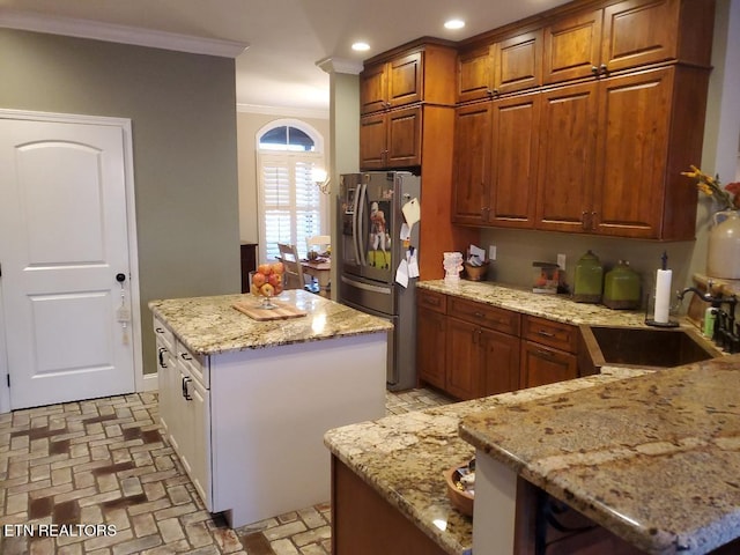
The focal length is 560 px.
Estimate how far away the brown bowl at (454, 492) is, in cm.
111.1
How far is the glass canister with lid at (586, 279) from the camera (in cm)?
346.7
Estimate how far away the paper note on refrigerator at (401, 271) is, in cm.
416.4
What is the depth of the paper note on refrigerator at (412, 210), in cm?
413.7
